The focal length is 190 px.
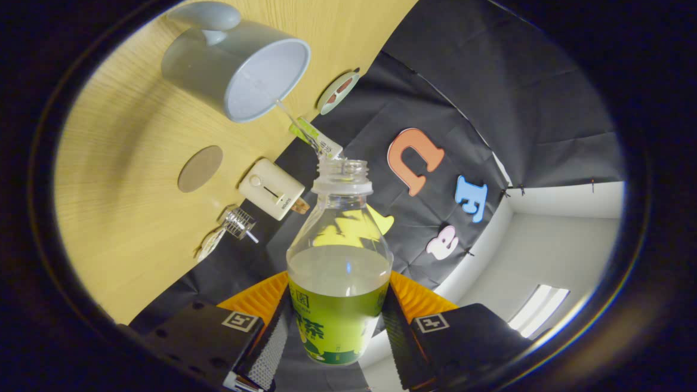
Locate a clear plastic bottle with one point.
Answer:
[339,255]

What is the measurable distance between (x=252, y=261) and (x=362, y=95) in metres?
1.01

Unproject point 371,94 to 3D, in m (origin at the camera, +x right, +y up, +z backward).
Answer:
(0.108, 0.522, -0.746)

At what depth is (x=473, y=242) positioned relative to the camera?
1105 mm

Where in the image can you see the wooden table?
(128, 213)

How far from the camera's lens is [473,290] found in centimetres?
118.0

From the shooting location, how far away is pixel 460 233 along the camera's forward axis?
1073 millimetres

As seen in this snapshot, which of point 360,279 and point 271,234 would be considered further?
point 271,234

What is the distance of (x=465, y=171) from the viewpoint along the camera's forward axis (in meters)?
0.99

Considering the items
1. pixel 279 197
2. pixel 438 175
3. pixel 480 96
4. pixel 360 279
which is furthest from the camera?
pixel 438 175

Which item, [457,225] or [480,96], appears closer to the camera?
[480,96]

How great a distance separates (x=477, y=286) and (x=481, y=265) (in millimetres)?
228

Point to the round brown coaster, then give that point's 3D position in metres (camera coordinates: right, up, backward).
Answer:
(200, 168), at (-0.258, 0.054, -0.259)

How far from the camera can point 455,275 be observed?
43.60 inches

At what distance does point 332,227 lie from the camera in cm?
9.9

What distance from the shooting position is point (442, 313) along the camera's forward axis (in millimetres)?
67

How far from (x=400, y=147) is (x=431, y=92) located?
0.42 m

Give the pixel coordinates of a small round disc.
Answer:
(339, 91)

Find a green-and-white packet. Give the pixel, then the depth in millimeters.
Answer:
(311, 133), 511 millimeters

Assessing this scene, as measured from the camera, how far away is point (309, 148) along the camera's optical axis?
76.1 cm

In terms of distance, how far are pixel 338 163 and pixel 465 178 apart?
1.15m

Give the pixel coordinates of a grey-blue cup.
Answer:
(234, 64)

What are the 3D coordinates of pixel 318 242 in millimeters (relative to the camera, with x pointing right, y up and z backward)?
(-15, -28, -97)
